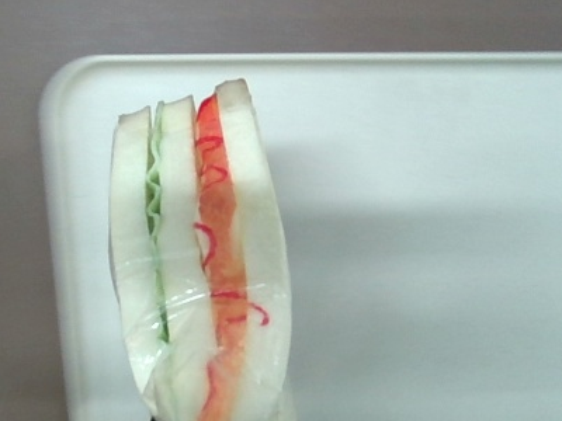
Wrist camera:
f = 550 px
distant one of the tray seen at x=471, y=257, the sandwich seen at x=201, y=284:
the tray
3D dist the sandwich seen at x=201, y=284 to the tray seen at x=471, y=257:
23.4 cm
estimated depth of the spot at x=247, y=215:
15.0 cm
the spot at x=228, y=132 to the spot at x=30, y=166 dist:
18.7 cm
